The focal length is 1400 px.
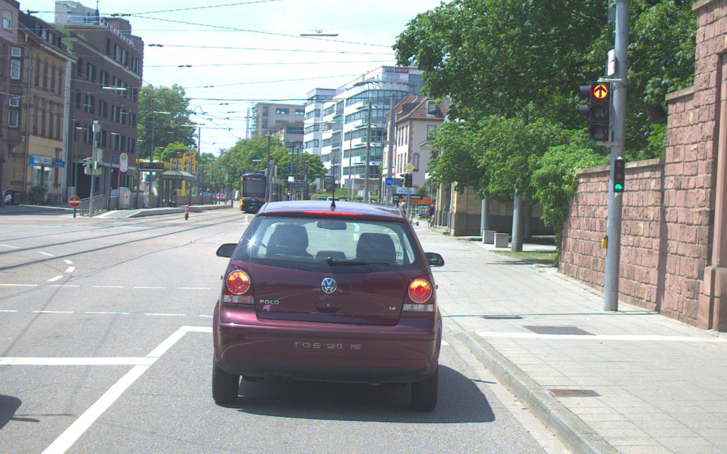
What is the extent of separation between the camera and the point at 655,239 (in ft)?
66.7

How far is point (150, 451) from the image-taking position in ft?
26.9

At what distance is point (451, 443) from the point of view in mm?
8779

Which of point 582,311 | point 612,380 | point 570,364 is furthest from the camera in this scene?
point 582,311

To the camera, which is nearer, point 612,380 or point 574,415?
point 574,415

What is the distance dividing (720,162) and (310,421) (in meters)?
8.75

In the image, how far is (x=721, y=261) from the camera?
16342mm

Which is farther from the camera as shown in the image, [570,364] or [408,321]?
[570,364]

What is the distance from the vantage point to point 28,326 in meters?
15.0

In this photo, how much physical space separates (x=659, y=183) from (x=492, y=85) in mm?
13270

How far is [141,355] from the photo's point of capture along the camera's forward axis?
12.5 m

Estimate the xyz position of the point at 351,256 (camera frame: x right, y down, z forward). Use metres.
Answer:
(-0.09, 0.21, 9.85)

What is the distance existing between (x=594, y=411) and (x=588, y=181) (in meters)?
16.8

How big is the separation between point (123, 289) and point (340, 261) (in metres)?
11.1

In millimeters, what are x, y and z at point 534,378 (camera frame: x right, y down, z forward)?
(1384, 1216, 11311)

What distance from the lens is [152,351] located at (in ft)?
42.1

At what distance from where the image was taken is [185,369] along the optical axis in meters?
11.7

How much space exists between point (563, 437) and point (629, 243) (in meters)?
10.3

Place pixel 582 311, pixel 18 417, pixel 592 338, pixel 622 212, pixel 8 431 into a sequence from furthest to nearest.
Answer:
1. pixel 622 212
2. pixel 582 311
3. pixel 592 338
4. pixel 18 417
5. pixel 8 431

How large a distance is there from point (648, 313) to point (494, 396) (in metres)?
8.43

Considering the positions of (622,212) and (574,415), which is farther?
(622,212)

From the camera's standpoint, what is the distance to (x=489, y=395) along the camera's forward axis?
434 inches

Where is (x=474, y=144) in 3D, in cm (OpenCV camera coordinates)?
(446, -331, 5603)
